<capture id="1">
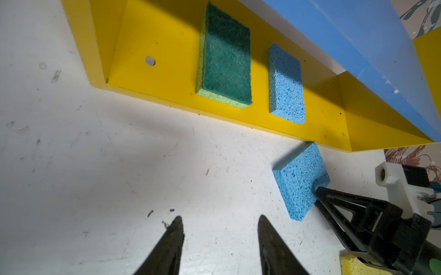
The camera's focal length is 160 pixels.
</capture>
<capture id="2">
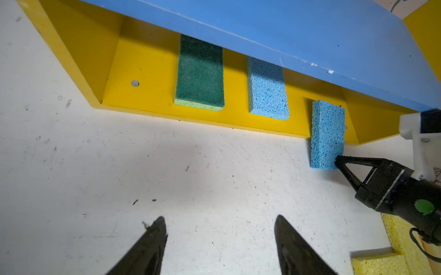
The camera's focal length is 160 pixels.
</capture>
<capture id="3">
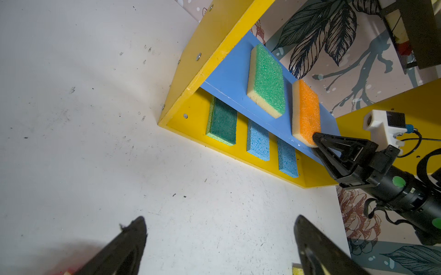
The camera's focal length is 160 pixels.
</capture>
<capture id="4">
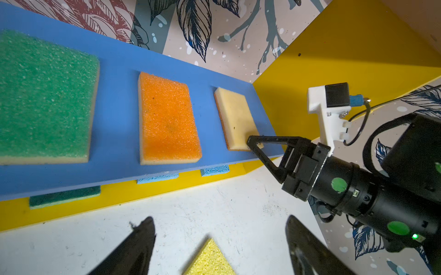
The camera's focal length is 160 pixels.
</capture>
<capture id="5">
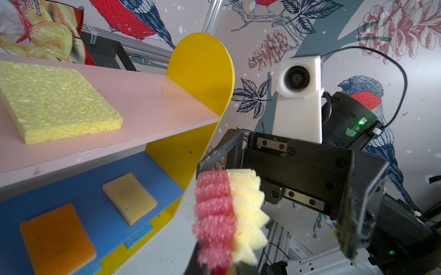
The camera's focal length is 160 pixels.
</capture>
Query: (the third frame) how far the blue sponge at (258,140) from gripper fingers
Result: 34 centimeters
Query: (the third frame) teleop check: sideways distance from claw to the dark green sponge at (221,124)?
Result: right by 1 centimeter
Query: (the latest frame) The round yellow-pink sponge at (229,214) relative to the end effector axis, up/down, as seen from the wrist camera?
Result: up by 2 centimeters
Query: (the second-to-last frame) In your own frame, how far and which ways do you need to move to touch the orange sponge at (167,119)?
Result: left by 6 centimeters; up by 2 centimeters; forward by 12 centimeters
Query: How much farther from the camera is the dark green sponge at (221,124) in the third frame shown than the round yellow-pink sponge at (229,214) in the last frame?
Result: 27 centimeters
